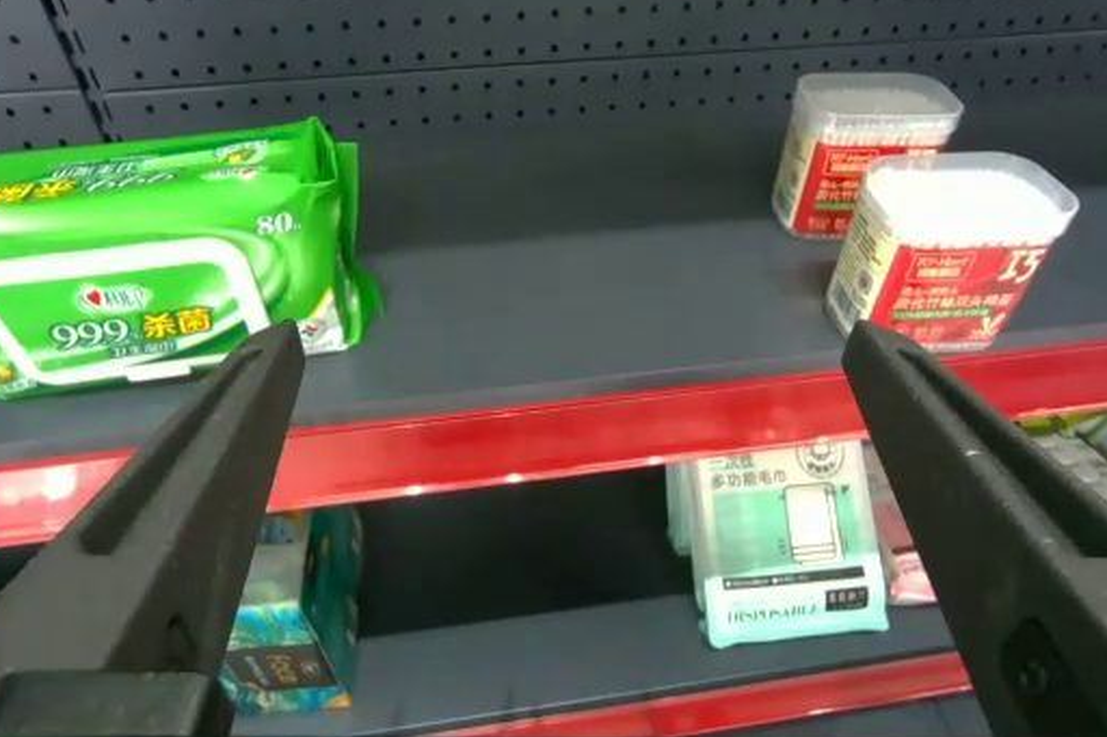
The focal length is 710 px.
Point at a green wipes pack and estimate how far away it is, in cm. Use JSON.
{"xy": [96, 262], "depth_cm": 29.2}
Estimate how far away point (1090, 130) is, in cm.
54.4
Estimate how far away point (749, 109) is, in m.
0.576
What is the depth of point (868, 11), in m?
0.547
